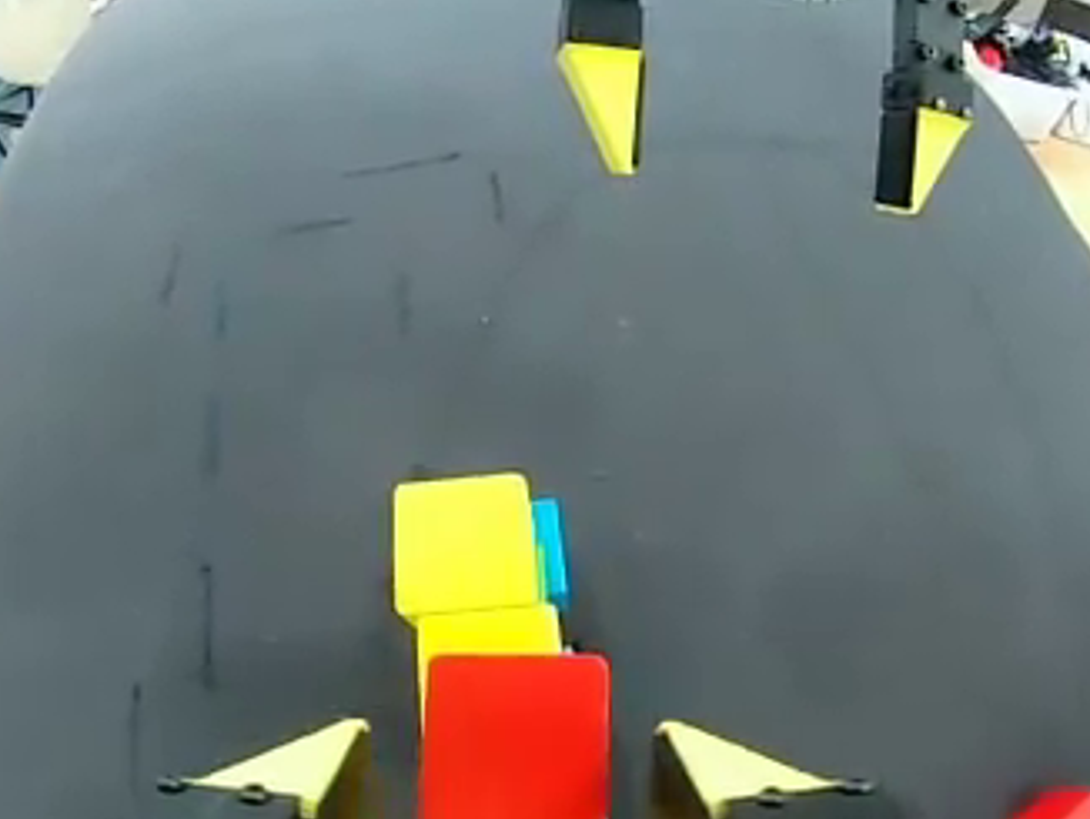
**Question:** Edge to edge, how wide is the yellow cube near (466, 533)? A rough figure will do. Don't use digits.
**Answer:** Three centimetres.

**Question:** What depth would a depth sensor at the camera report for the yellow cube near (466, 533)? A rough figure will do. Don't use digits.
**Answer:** Fifteen centimetres.

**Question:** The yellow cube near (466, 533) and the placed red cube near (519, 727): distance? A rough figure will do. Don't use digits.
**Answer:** Five centimetres.

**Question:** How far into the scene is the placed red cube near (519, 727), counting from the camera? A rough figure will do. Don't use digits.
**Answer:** Eleven centimetres.

